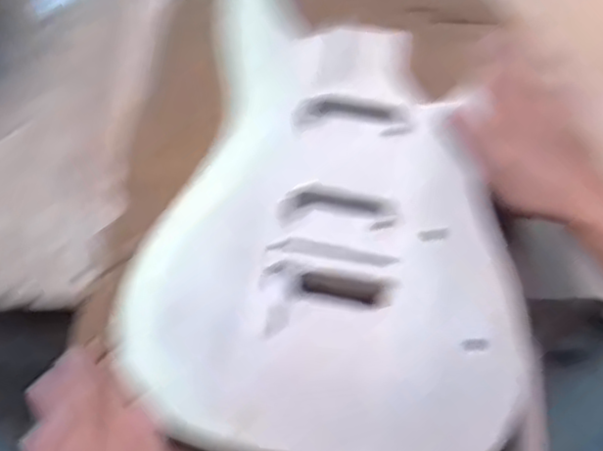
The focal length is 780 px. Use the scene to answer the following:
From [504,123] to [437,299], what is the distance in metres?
0.156

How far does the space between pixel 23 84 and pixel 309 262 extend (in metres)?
0.374

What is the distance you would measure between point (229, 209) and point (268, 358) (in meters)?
0.118

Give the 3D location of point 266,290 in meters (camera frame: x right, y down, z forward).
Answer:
(-0.027, 0.049, 0.600)

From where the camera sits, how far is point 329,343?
1.944 ft

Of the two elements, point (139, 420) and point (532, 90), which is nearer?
point (139, 420)

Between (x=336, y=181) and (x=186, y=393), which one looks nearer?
(x=186, y=393)

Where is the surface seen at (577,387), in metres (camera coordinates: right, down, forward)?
(0.471, 0.276, 1.376)

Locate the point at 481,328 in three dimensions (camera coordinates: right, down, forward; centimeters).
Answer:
(13.4, 7.6, 59.4)

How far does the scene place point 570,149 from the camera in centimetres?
61.9

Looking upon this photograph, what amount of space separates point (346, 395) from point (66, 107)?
413 millimetres

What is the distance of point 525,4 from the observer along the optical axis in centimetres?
87.3

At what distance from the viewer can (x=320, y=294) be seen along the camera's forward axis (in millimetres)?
605

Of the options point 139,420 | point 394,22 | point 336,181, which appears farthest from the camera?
point 394,22

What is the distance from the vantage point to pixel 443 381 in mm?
591

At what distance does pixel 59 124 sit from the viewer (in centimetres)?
77.2

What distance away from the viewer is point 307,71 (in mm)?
659

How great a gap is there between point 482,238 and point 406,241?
0.190 feet

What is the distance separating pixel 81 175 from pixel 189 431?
1.044 feet

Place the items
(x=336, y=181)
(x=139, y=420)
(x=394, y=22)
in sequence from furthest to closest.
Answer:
1. (x=394, y=22)
2. (x=336, y=181)
3. (x=139, y=420)

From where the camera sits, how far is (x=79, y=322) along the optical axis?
0.624m

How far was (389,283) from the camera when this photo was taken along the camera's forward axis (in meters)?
0.606

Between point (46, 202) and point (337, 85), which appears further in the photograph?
point (46, 202)
